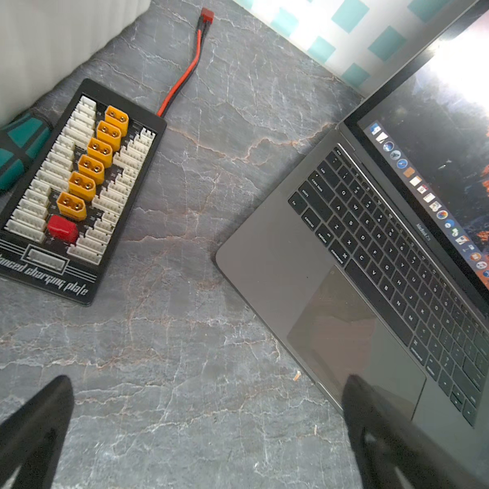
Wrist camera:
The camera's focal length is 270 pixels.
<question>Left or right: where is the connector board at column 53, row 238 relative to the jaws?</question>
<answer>left</answer>
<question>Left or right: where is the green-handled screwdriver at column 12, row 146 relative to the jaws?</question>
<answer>left</answer>
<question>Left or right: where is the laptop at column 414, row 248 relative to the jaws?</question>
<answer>right</answer>
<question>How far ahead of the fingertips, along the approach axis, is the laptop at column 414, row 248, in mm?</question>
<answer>197 mm</answer>
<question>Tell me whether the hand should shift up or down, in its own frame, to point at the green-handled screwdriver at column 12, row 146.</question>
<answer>up</answer>
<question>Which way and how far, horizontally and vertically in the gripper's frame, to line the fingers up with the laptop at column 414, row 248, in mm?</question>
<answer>227 mm right / 56 mm down</answer>
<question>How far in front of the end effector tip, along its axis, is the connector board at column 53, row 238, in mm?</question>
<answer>87 mm</answer>
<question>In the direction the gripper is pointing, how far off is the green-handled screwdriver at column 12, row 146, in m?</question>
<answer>0.109 m</answer>
